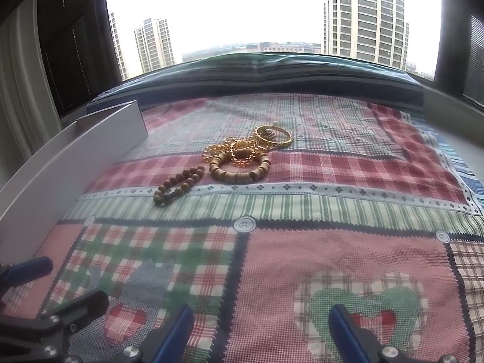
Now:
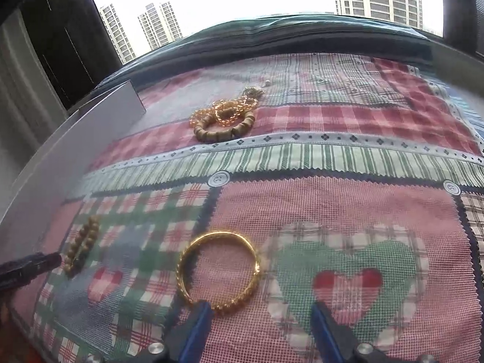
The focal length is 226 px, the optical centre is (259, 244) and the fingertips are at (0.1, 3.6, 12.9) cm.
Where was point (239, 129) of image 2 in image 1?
[258, 174]
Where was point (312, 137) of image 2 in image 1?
[327, 189]
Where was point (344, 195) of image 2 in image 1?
[360, 247]
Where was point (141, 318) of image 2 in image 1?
[179, 361]
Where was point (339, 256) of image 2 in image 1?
[362, 301]
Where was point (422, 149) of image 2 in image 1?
[418, 202]
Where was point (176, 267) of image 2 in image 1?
[212, 311]
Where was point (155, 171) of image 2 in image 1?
[171, 206]
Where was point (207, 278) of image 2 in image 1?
[246, 322]
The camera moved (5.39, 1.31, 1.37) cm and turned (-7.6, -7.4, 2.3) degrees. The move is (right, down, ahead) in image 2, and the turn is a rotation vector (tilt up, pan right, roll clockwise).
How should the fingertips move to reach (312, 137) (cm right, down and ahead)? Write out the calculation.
In image 1: (327, 189)
Lens distortion: noticeable, but triangulation still works here
With the camera's turn undone = (327, 189) rotated by (7.6, 7.4, -2.3) degrees = (361, 149)
Shift in x = 361 - 312 = 49 px
Pixels from centre = 361 - 259 = 102 px
Depth = (focal length × move right - pixels from centre × move ahead) / shift = (226 × 5.39 - 102 × 1.37) / 49 = (1218.14 - 139.74) / 49 = 1078.4 / 49 = 22.0 cm
Right of the camera ≈ 5.7 cm
Down from the camera ≈ -11.6 cm
From the fingertips = (right, down, depth) - fingertips = (5.7, -11.6, 22.0) - (0.1, 3.6, 12.9) = (5.6, -15.2, 9.1) cm
If I closed now, would that point be between the fingertips? no
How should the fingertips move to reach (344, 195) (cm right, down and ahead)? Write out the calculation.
In image 1: (360, 247)
Lens distortion: too large to triangulate
Depth ≈ 17.7 cm
Right of the camera ≈ 7.1 cm
Down from the camera ≈ -4.1 cm
From the fingertips = (right, down, depth) - fingertips = (7.1, -4.1, 17.7) - (0.1, 3.6, 12.9) = (7.0, -7.7, 4.8) cm
If I closed now, would that point be between the fingertips? no
